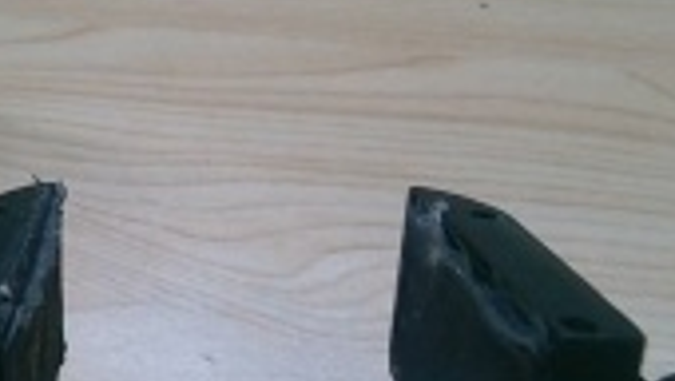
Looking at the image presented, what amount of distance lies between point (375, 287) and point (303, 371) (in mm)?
27

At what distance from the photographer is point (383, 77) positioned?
248mm

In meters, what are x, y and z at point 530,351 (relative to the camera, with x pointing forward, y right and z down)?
(0.078, 0.016, 0.014)

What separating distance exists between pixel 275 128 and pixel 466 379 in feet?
0.513

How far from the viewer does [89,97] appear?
0.838 feet

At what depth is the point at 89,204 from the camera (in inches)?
8.96

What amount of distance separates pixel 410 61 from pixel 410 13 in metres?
0.021

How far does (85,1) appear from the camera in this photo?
0.287m

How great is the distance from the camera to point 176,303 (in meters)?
0.205

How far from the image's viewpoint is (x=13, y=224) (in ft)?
0.294

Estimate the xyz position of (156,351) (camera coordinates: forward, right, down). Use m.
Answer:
(0.196, -0.042, 0.038)

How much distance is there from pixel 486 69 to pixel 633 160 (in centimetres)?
4.6

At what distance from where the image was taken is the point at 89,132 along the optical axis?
0.245m

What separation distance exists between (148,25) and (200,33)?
0.064 ft

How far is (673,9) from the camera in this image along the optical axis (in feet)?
0.826

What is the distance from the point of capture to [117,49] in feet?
0.881

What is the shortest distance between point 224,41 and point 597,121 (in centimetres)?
10.7

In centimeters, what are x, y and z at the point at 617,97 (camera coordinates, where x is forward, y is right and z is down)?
(23.4, 6.7, -2.3)

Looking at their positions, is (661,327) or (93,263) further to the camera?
(93,263)
